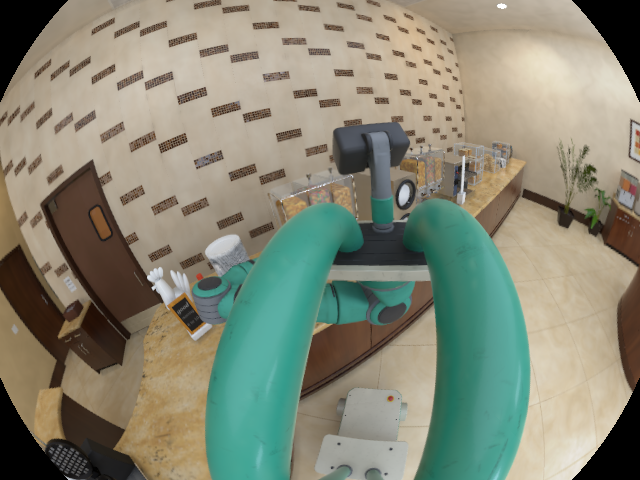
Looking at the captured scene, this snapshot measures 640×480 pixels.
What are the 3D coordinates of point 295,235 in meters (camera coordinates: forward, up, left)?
(0.162, 0.003, 0.019)

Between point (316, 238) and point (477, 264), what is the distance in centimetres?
11.9

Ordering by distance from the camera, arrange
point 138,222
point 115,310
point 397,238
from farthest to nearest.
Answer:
point 115,310
point 138,222
point 397,238

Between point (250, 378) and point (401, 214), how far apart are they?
1234 mm

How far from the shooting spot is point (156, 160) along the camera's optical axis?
151.3cm

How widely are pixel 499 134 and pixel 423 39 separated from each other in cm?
267.0

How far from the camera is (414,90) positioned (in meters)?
2.692

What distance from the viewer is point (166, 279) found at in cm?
197.9

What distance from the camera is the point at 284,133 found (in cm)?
208.9

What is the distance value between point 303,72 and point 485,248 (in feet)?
8.589

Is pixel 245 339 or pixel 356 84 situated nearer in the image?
pixel 245 339

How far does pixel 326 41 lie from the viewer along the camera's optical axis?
1.770 meters

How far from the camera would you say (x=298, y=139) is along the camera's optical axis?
219.4cm

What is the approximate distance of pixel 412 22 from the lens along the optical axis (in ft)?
6.752

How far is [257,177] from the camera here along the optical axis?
2.142 metres

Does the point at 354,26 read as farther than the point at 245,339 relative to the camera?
Yes

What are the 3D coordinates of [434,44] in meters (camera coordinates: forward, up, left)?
(2.462, 3.973, -2.327)

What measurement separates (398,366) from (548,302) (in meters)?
1.916

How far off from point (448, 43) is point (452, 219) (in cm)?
583.0

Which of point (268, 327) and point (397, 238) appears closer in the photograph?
point (268, 327)

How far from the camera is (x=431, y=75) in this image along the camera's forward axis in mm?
2735

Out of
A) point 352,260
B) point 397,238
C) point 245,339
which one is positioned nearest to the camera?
point 245,339

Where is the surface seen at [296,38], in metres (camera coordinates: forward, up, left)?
(1.613, 2.322, 0.271)
